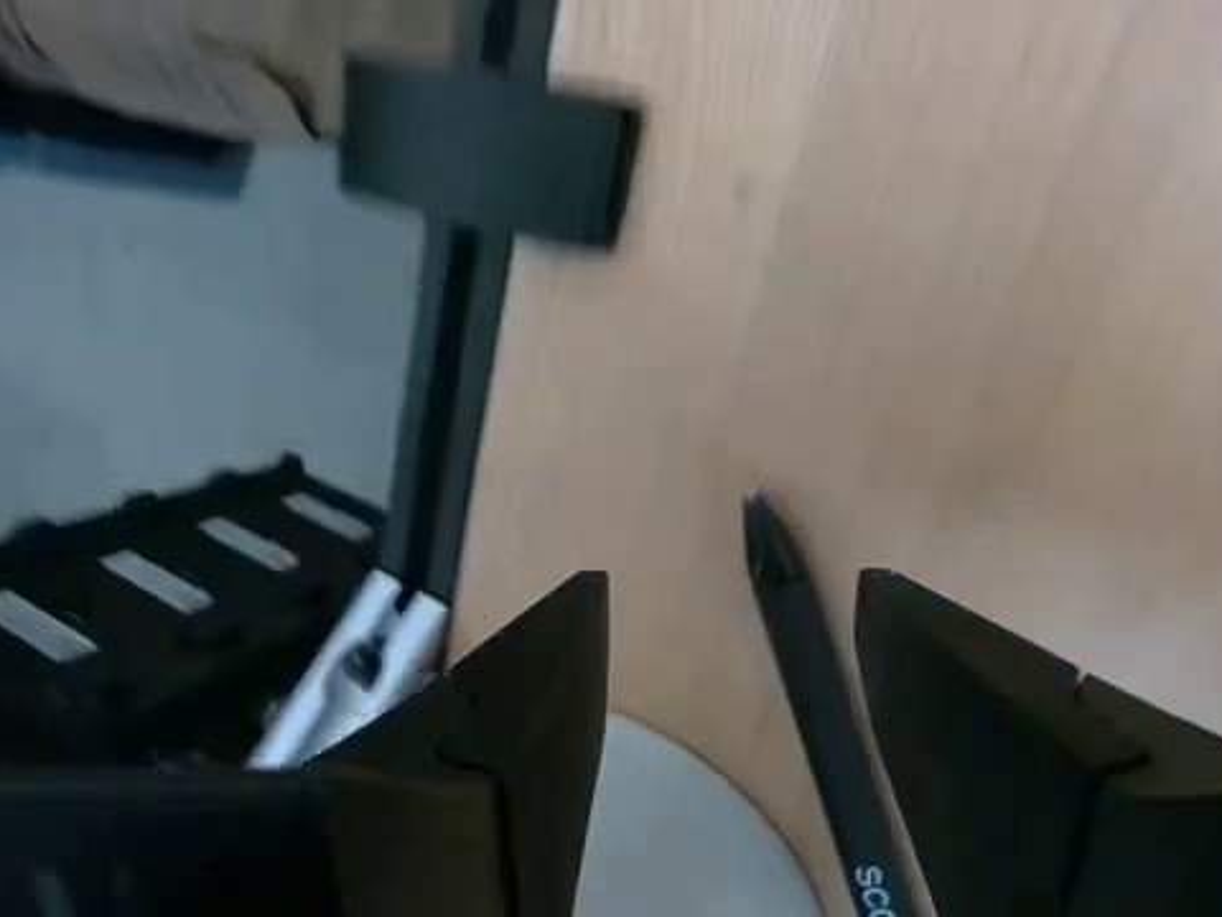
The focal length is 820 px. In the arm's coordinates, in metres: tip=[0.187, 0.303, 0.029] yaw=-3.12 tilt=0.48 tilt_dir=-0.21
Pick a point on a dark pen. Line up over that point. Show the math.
Dark pen: pixel (813, 701)
Spot straight below the gripper: (789, 540)
Gap right in the image ≈ 0.006 m
Gap up in the image ≈ -0.025 m
Image right, in the arm's axes = (cos(yaw), sin(yaw)) = (cos(-3.12), sin(-3.12)) = (-1.000, -0.022)
Image up, in the arm's axes = (-sin(yaw), cos(yaw)) = (0.022, -1.000)
Move = gap right · image right + gap up · image up = 0.006 · (-1.000, -0.022) + (-0.025) · (0.022, -1.000) = (-0.007, 0.025) m
Target = tip + move = (0.187, 0.303) + (-0.007, 0.025) = (0.180, 0.328) m
Distance to move = √((-0.007)² + 0.025²) = 0.026 m
Already lined up (within 0.02 m)? 0.026 ≥ 0.02, so no
